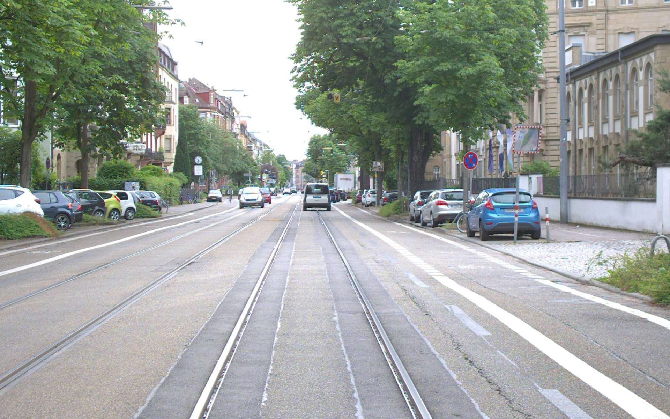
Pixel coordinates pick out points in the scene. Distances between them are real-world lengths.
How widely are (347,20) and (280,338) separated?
42.7 metres

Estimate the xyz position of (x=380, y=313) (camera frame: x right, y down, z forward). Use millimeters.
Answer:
(561, 1273, 14174)

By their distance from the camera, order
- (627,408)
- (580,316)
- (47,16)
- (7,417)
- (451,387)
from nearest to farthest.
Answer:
(7,417) → (627,408) → (451,387) → (580,316) → (47,16)

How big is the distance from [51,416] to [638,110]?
2097 inches

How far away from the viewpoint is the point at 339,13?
53796mm

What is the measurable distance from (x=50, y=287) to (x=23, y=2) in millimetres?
15583

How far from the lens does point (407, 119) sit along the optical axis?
6149cm

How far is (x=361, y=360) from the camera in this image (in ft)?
34.3

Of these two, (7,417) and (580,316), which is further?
(580,316)

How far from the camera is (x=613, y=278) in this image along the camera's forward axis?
2032cm

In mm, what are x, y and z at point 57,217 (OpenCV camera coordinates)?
(-8637, 371, 37449)

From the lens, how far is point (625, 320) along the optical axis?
13629mm

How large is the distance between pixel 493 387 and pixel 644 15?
74859 mm

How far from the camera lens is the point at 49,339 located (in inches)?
468

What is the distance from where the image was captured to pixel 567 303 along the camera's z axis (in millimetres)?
15728

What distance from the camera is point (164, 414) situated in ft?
25.8

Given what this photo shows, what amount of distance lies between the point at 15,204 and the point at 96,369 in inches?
1151

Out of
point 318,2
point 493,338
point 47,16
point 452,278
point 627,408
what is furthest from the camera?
point 318,2

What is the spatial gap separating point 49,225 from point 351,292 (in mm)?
21544

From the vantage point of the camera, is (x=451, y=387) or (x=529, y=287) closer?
(x=451, y=387)

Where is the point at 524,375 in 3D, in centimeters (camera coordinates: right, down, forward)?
(154, 136, 960)

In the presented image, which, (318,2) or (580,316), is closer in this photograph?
(580,316)

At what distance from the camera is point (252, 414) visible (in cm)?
789
